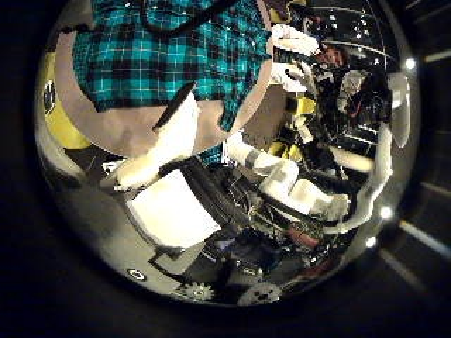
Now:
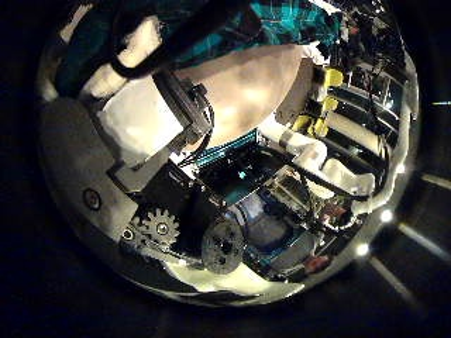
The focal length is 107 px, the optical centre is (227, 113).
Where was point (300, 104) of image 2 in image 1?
[273, 131]
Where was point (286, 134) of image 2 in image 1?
[253, 154]
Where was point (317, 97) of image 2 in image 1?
[291, 125]
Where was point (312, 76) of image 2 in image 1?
[285, 105]
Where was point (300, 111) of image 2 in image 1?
[274, 138]
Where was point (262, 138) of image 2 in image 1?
[229, 160]
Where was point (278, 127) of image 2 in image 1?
[245, 147]
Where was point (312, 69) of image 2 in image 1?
[285, 99]
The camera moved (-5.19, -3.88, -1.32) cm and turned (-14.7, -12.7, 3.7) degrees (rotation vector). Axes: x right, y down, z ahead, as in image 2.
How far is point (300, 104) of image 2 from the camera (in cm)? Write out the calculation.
In image 1: (273, 131)
Lens distortion: too large to triangulate
Estimated depth ≈ 229.3 cm
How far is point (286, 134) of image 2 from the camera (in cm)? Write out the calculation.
In image 1: (253, 154)
Lens distortion: too large to triangulate
Estimated depth ≈ 41.8 cm
